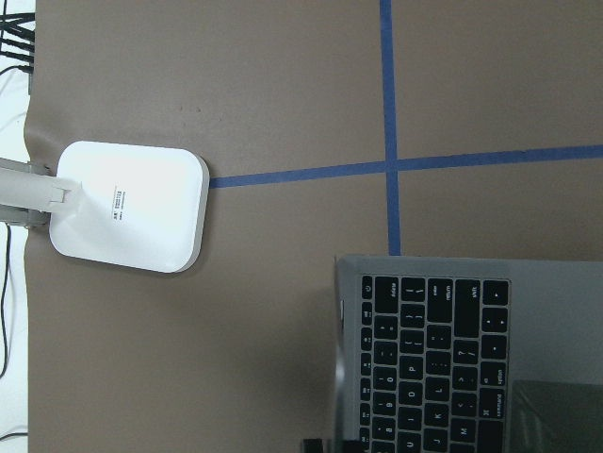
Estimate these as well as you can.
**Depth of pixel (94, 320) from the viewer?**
459 millimeters

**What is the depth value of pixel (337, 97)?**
395 millimeters

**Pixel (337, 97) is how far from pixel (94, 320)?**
335 millimeters

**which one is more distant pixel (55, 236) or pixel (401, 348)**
Pixel (55, 236)

